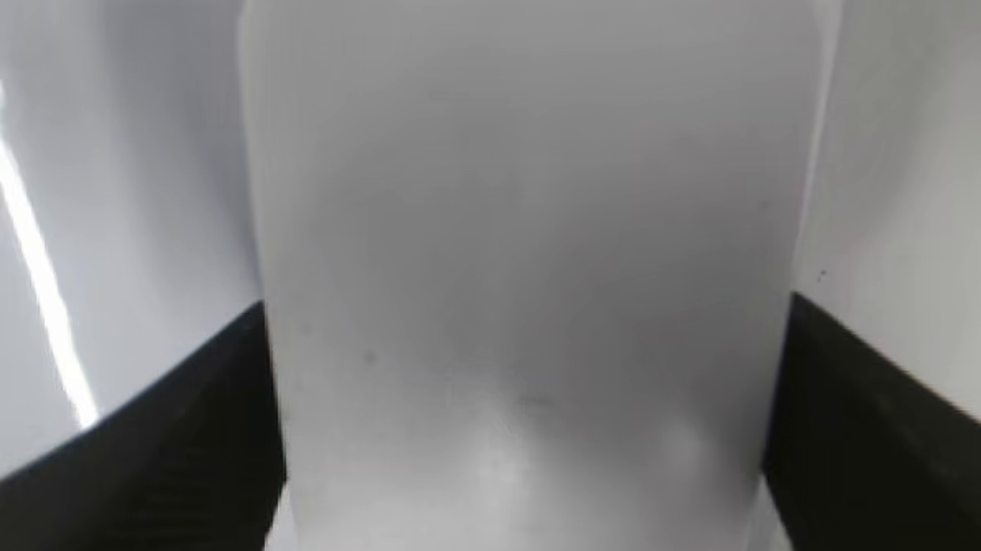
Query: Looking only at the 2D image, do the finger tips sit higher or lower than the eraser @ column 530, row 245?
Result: lower
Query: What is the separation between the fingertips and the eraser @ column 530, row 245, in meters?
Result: 0.032
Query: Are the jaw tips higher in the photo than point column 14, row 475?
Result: yes
